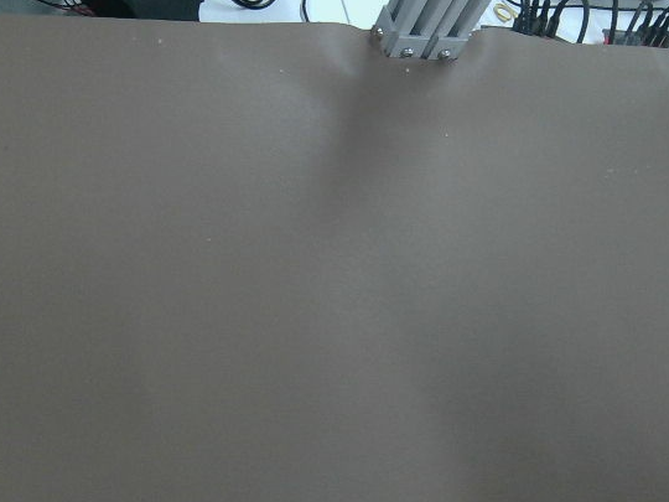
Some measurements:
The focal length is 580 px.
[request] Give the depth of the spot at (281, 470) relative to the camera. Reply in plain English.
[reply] Along the camera's viewing axis, the spot at (281, 470) is 29.9 cm out.
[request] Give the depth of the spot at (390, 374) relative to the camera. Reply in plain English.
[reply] Along the camera's viewing axis, the spot at (390, 374) is 33.8 cm out.
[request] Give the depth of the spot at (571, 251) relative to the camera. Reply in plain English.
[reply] Along the camera's viewing axis, the spot at (571, 251) is 41.9 cm out.
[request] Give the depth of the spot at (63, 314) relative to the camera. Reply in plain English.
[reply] Along the camera's viewing axis, the spot at (63, 314) is 30.0 cm out.
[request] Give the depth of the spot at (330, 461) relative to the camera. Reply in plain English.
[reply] Along the camera's viewing axis, the spot at (330, 461) is 30.8 cm out.
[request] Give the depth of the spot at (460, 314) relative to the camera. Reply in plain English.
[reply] Along the camera's viewing axis, the spot at (460, 314) is 36.9 cm out.
